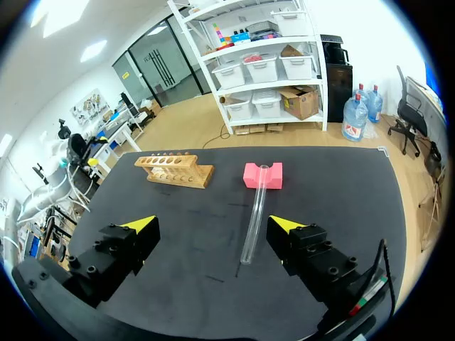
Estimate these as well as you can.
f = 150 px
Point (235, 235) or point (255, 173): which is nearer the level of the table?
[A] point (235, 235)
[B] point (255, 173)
[A]
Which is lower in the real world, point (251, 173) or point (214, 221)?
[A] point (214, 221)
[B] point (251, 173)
[A]
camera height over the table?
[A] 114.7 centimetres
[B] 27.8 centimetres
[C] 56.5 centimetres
[B]
